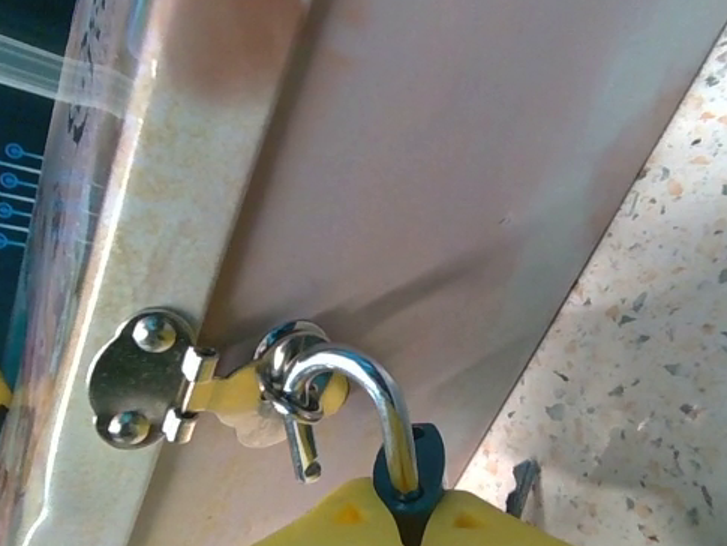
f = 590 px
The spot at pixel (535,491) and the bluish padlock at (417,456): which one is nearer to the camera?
the bluish padlock at (417,456)
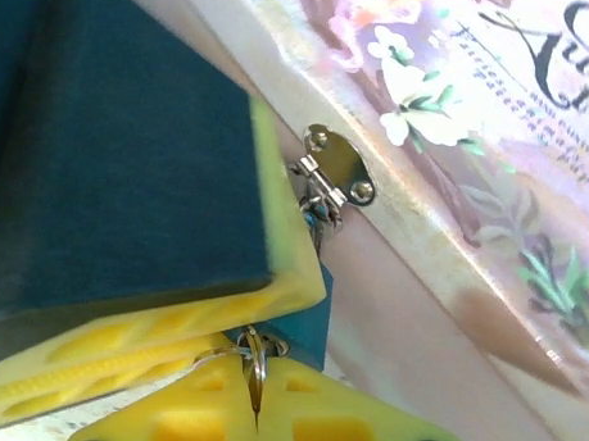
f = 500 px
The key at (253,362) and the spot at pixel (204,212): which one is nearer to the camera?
the spot at pixel (204,212)
